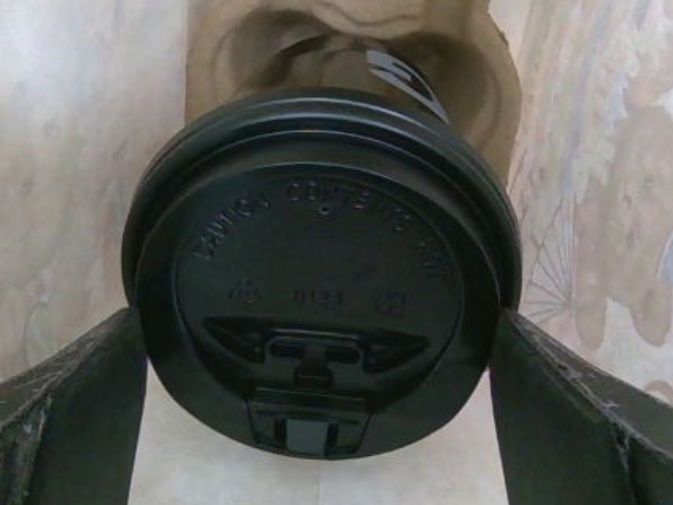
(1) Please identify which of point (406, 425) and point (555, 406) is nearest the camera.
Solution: point (555, 406)
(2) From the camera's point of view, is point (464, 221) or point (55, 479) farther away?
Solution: point (464, 221)
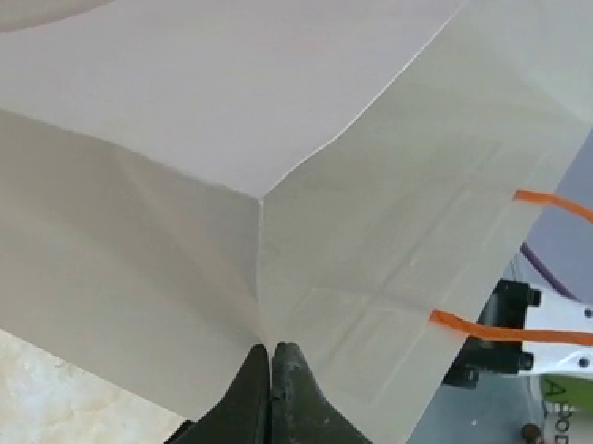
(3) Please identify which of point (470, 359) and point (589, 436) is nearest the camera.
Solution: point (470, 359)
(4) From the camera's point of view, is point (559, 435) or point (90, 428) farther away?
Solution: point (559, 435)
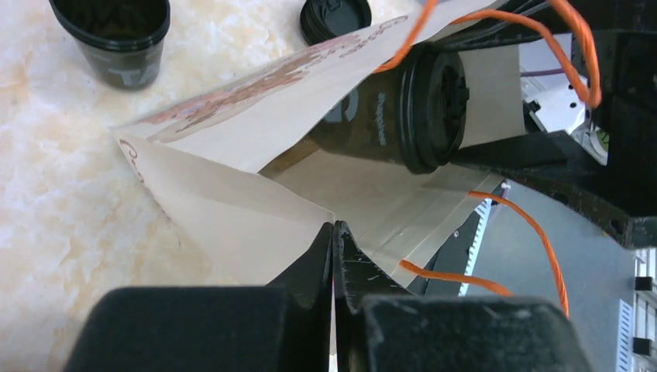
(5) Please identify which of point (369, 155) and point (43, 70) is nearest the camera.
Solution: point (369, 155)
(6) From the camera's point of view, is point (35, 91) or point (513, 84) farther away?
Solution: point (35, 91)
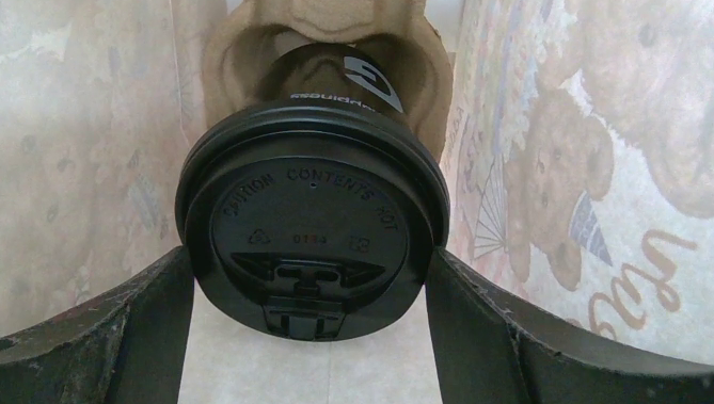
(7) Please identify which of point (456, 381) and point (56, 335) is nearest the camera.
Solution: point (56, 335)
